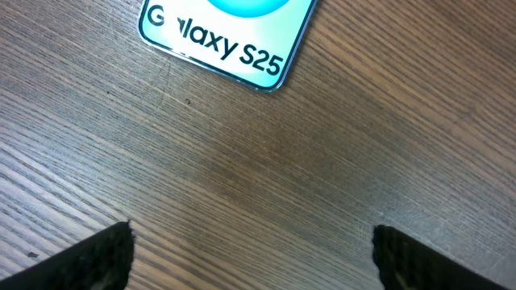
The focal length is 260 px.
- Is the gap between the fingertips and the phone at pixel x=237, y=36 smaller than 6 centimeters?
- No.
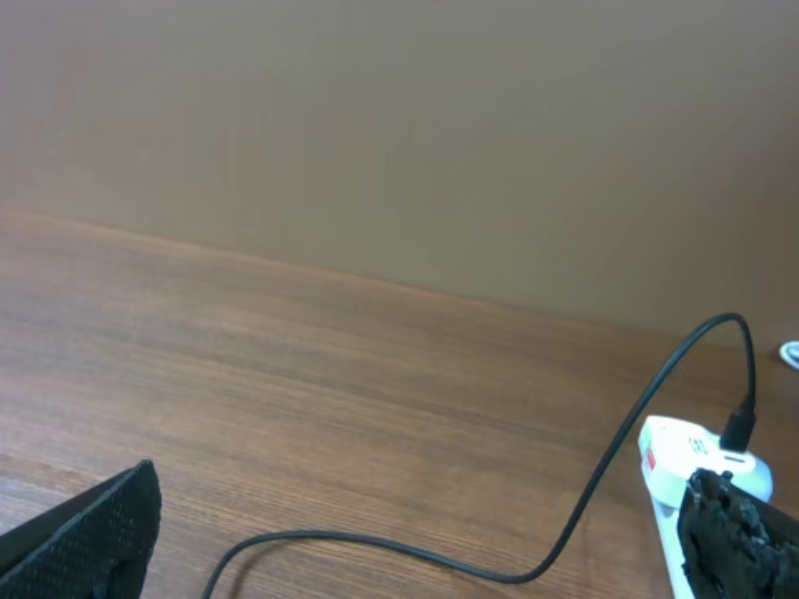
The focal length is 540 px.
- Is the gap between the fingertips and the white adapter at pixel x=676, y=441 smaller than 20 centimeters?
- No.
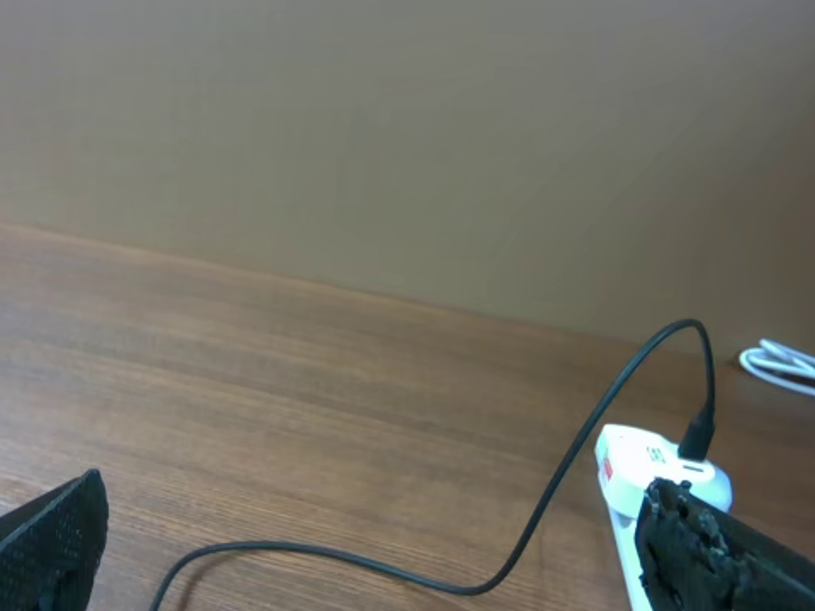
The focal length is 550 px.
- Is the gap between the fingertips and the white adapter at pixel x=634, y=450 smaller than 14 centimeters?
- No.
